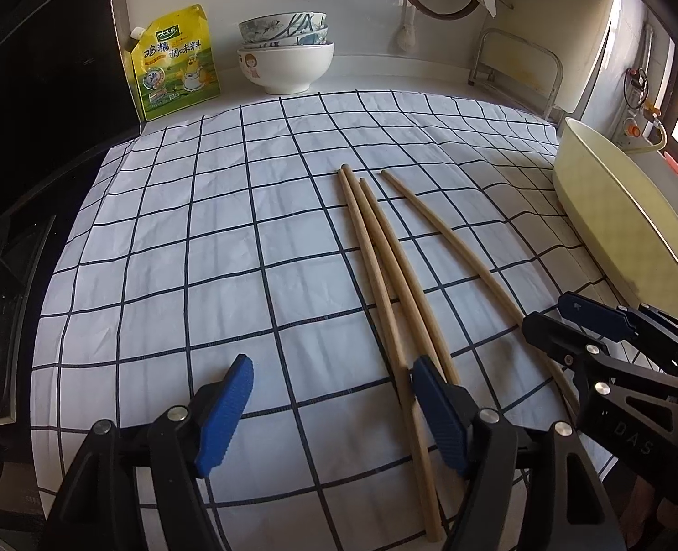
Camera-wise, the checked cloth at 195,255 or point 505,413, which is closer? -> point 505,413
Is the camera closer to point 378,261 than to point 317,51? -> yes
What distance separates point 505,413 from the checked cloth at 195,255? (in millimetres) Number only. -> 200
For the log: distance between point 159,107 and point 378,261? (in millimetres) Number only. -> 413
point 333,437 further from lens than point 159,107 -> no
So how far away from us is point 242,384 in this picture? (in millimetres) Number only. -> 102
